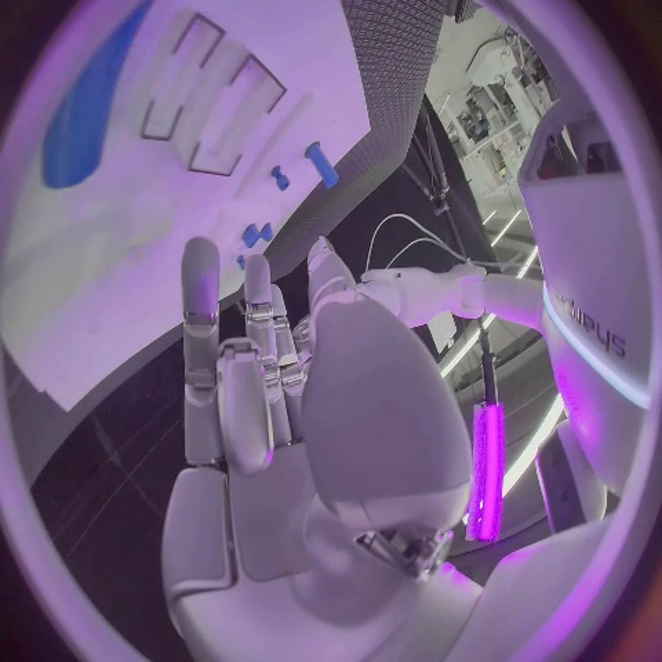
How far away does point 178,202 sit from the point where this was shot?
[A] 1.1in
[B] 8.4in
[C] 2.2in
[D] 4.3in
[D] 4.3in
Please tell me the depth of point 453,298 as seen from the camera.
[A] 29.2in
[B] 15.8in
[B] 15.8in
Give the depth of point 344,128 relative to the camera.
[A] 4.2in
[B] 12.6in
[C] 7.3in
[C] 7.3in
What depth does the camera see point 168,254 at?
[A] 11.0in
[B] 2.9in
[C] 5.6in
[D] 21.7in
[C] 5.6in
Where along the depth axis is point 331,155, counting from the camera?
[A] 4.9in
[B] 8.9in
[B] 8.9in
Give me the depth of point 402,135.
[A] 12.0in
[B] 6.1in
[A] 12.0in
